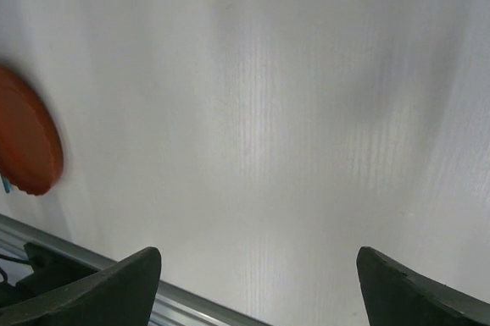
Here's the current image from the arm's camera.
Query: To back the gripper away from the red plate seen at column 24, row 131 along the image's horizontal axis, should it move left or right?
Result: right
Query: Looking at this image, if the gripper moves 0.21 meters forward, will the fingertips travel beyond the red plate seen at column 24, row 131? Write 1 for yes and 0 for no.
Result: 0
